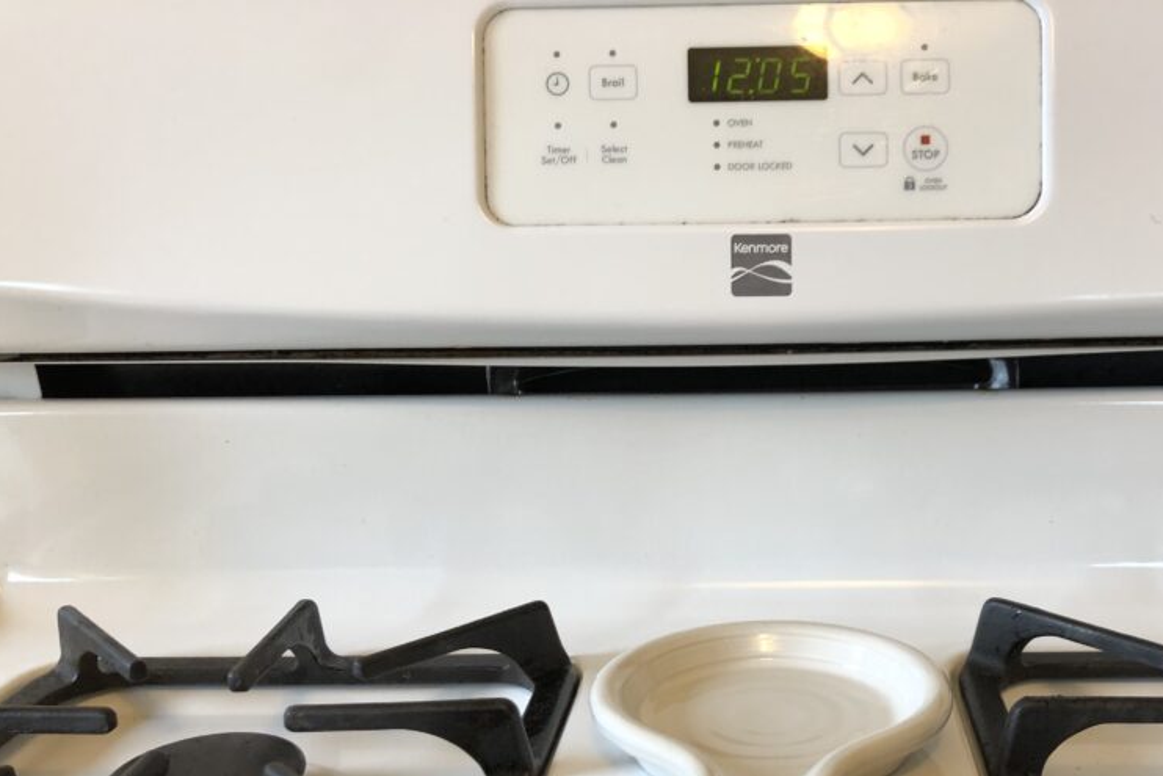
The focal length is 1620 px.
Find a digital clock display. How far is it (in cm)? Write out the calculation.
Pixel: (757, 74)
Opposite edges: (688, 74), (828, 74)
Apparent size = 828 - 688 = 140 px
Actual size ≈ 5.4 cm
Distance = focal length · actual size / apparent size = 1620 · 5.4 / 140 = 62.5 cm
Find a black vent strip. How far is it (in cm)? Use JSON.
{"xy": [793, 377], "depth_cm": 70.6}
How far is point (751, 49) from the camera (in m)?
0.63
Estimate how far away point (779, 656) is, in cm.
62.5
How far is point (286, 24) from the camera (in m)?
0.63
